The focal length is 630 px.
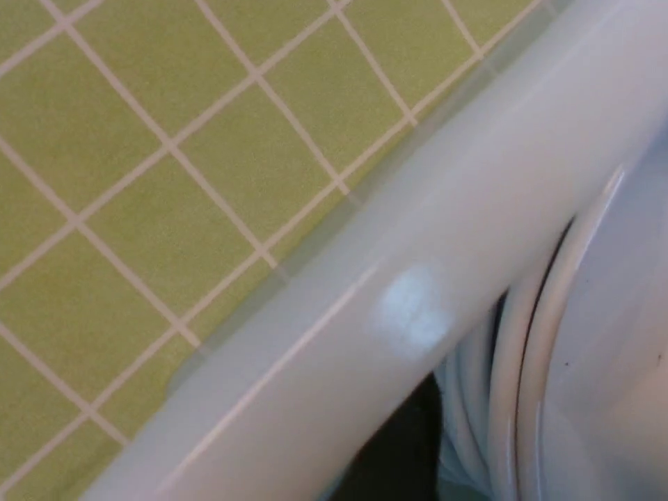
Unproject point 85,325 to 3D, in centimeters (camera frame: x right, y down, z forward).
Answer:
(-8.1, 2.5, 20.5)

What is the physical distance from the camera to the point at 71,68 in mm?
200

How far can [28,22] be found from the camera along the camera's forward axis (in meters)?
0.195

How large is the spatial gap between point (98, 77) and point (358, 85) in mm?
90

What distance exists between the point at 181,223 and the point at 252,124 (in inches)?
1.67

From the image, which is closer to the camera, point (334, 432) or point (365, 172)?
point (334, 432)

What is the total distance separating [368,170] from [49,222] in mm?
112

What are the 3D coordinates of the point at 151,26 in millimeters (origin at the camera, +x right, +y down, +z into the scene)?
(-60, -73, 207)

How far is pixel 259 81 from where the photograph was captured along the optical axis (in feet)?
0.724

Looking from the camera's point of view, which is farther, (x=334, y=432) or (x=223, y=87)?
(x=223, y=87)

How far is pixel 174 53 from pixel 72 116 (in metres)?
0.039

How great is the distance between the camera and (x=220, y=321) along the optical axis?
0.725ft

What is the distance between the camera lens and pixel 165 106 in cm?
21.0

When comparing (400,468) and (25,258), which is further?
(25,258)

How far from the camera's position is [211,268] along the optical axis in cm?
21.8

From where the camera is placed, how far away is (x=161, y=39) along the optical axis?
0.208 metres

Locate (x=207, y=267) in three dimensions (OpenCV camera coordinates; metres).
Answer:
(-0.044, 0.006, 0.218)

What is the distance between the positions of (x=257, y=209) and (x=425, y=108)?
0.078m

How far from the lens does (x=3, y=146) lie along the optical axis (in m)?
0.194

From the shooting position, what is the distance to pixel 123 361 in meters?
0.209

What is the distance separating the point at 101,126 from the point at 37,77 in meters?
0.023
